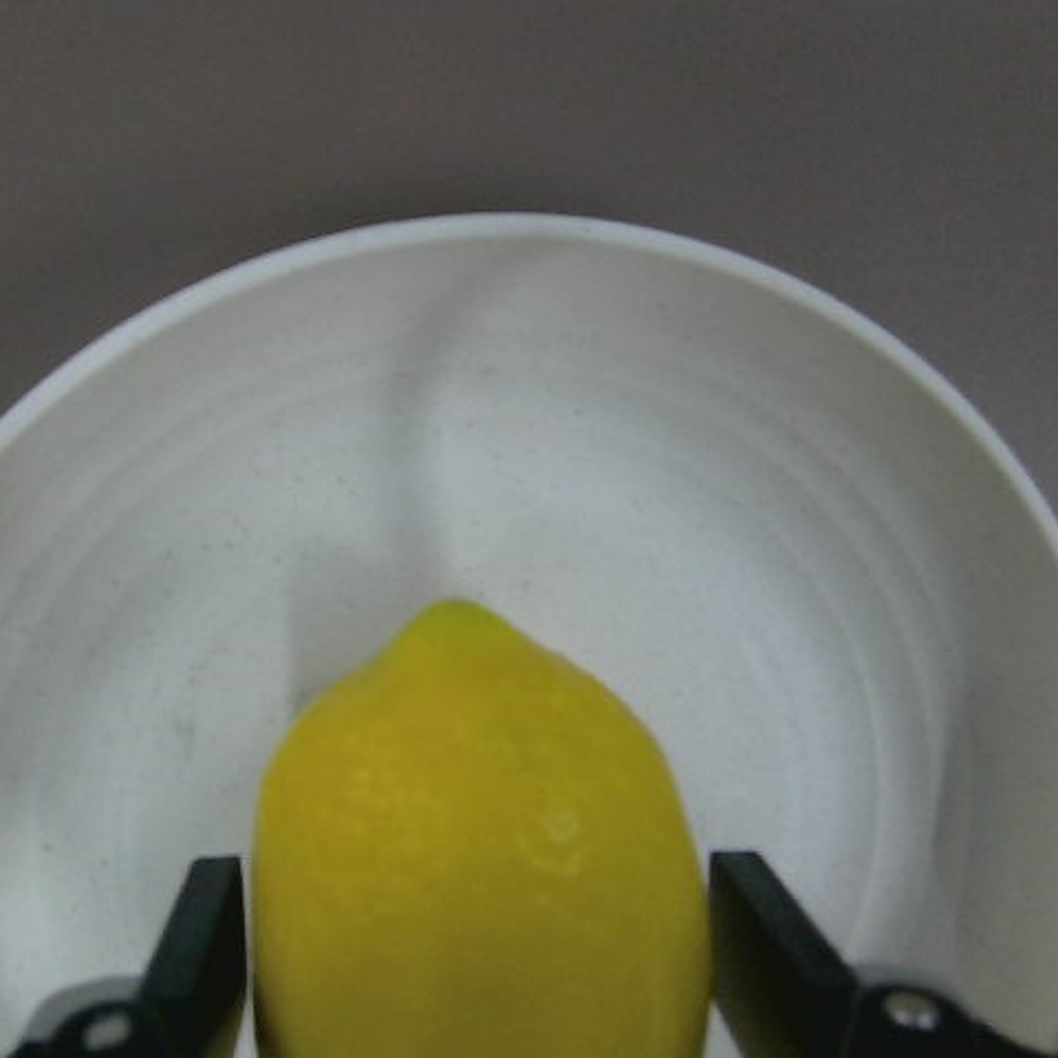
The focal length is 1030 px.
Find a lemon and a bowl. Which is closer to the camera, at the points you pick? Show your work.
Lemon: at (477, 887), depth ≈ 12.2 cm
Bowl: at (620, 435), depth ≈ 16.3 cm
Compare the depths: 12.2 < 16.3
Closer to the camera: lemon
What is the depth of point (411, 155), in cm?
15.9
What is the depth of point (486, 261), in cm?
14.0
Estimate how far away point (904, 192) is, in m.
0.17
